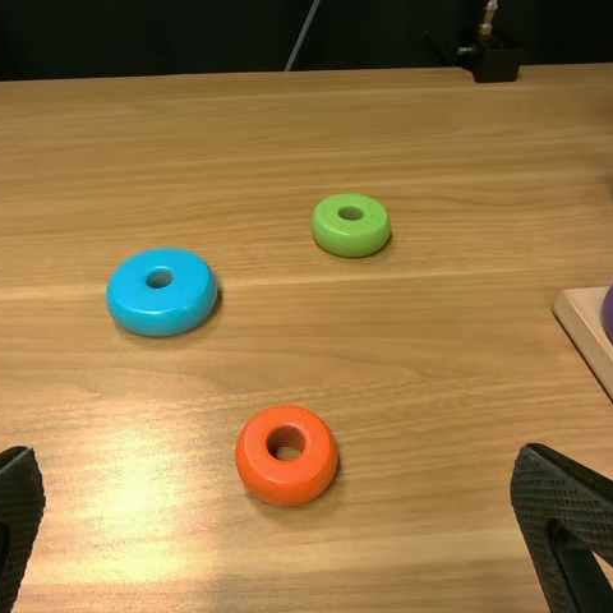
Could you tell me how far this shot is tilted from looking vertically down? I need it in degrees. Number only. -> 45
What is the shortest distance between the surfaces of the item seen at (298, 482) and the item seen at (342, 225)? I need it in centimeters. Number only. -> 12.9
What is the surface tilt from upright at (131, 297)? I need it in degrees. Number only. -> 88
